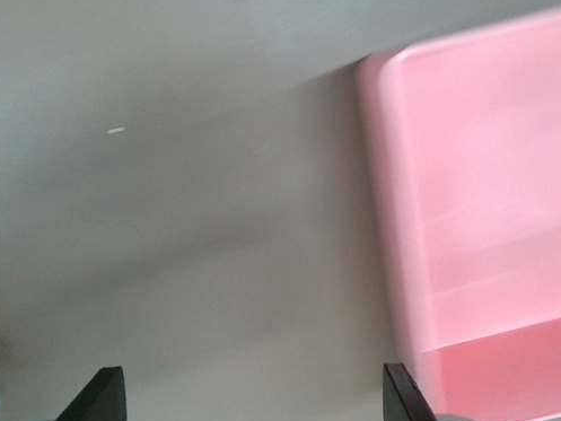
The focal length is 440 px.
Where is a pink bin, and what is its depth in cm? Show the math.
Pixel: (505, 126)
Endpoints: (498, 24), (557, 416)
Apparent size = √((557 - 498)² + (416 - 24)²) = 396 px
True size ≈ 32.6 cm
Distance from the camera = focal length × true size / apparent size = 440 × 32.6 / 396 = 36.2 cm
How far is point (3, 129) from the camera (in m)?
0.332
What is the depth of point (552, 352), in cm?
41.7
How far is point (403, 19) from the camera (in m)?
0.327
